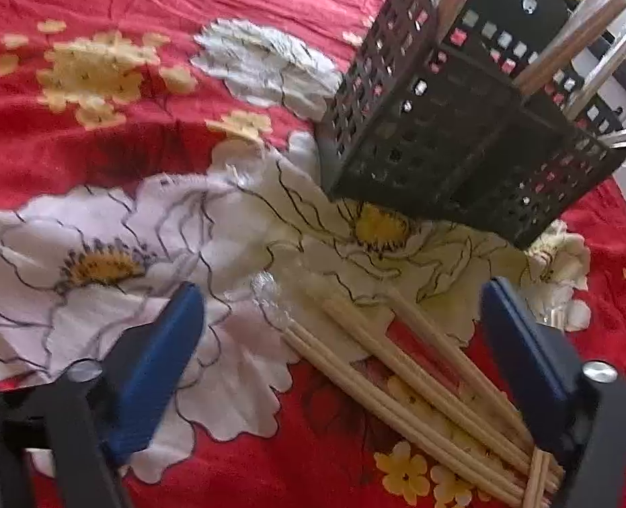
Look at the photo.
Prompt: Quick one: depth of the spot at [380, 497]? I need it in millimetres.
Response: 141 millimetres

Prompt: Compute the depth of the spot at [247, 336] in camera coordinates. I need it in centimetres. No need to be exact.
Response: 16 centimetres

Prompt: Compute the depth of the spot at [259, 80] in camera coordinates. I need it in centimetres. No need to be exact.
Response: 25 centimetres

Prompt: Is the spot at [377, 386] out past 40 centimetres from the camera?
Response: nope

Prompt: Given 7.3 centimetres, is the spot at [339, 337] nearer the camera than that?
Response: nope

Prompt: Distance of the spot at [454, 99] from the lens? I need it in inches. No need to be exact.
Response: 7 inches

